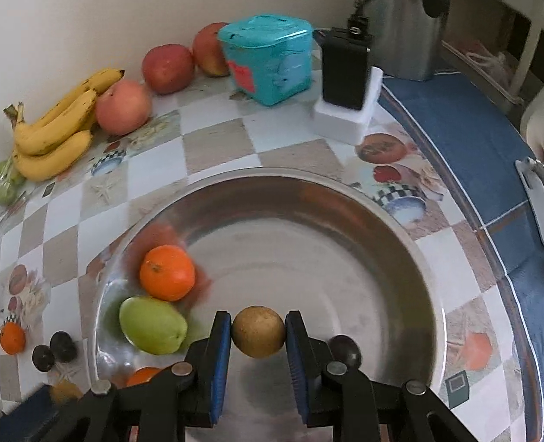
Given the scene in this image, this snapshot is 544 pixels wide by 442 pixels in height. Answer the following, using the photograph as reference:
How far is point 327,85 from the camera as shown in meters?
0.205

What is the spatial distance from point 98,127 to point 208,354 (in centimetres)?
38.5

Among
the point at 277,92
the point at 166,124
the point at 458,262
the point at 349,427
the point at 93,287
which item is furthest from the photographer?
the point at 166,124

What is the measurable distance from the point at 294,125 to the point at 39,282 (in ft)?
1.082

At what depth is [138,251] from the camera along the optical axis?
18.0cm

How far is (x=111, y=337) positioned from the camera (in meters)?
0.155

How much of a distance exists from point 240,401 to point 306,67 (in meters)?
0.313

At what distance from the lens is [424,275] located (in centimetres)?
14.0

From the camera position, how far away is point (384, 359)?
0.145 meters

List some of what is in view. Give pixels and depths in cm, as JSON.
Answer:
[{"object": "green oval mango-like fruit", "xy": [153, 325], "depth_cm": 14.4}, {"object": "small round tan-brown fruit", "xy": [259, 331], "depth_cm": 10.9}, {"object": "small dark fruit", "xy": [345, 350], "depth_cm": 13.9}, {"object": "orange round citrus", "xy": [167, 273], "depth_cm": 16.3}, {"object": "wide round steel basin", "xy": [408, 252], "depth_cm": 14.9}]

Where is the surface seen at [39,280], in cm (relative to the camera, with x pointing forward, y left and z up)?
(20.8, 26.2, -5.9)

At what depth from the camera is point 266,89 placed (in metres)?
0.254

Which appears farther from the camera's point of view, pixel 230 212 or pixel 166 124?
pixel 166 124

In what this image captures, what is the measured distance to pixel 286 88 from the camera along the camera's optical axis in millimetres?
260

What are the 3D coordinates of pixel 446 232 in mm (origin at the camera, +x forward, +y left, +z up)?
(185, -144, -5)

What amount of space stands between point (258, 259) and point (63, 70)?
43.4 centimetres

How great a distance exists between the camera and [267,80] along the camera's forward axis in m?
0.244
